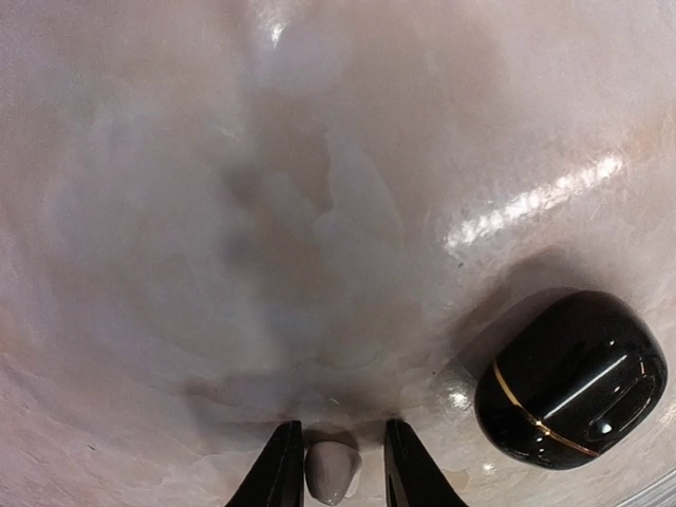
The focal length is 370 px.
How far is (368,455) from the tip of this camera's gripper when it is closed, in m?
0.012

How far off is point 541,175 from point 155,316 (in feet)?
0.277

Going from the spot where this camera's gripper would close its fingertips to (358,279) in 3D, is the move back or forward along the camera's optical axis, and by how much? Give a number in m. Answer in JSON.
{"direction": "back", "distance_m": 0.023}

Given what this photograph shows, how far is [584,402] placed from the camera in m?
0.061

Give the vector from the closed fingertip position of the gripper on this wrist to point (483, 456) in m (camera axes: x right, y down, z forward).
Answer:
(0.046, 0.015, 0.009)

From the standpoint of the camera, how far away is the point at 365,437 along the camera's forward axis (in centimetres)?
9.5

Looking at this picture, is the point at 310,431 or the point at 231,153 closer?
the point at 231,153

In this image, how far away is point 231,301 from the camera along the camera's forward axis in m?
0.073

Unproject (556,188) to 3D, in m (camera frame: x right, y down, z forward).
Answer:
(0.042, -0.013, 0.063)

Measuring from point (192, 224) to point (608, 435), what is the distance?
4.07 inches

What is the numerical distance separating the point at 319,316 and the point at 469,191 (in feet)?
0.125

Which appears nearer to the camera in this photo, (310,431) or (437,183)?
(437,183)

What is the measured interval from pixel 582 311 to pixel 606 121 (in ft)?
0.126

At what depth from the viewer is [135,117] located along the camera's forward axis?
5.6cm

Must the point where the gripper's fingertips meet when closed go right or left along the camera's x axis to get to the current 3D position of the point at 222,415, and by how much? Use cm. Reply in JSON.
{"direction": "left", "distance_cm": 3.3}

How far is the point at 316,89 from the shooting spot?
0.182 ft

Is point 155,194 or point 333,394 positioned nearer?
point 155,194

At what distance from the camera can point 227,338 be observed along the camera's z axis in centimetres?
7.8

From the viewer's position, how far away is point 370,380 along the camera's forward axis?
0.276ft

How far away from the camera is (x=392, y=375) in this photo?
0.083 metres

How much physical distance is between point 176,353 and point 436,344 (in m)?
0.060

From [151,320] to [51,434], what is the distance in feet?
0.306

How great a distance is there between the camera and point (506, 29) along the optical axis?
0.050 metres

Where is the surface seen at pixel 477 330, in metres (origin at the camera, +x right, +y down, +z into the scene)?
(0.031, 0.017, 0.078)

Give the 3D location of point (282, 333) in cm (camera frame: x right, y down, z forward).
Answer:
(-1.2, 1.7, 7.7)
